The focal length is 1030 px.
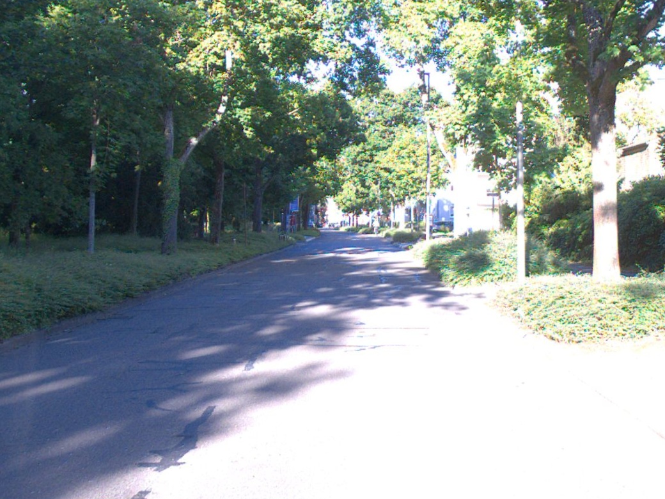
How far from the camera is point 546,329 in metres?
13.8

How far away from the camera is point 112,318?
18177 mm

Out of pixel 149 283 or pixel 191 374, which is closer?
pixel 191 374

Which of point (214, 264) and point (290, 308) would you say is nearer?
point (290, 308)

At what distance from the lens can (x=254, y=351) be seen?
12902mm

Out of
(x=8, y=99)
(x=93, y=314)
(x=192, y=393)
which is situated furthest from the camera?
(x=8, y=99)

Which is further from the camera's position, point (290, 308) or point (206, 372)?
point (290, 308)

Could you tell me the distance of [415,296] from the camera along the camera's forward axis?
2221 cm

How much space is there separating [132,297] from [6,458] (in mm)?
14519

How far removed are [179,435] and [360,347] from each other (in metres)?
5.77

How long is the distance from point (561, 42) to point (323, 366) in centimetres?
886

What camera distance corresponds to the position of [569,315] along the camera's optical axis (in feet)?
44.7

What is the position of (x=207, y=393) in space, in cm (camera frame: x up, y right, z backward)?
(-129, -117, -984)

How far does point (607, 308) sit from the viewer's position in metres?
13.2

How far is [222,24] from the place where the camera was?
107 feet

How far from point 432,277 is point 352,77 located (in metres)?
19.8

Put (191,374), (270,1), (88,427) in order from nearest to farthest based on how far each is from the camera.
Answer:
(88,427) < (191,374) < (270,1)

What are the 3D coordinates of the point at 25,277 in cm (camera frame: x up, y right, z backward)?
(-40, -463, -1598)

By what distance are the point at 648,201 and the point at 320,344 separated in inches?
613

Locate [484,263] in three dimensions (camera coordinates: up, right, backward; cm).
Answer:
(-32, 372, -2508)

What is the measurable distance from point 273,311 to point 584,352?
7306 mm

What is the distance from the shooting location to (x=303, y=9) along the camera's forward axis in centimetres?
3270

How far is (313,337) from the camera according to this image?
14.6 meters
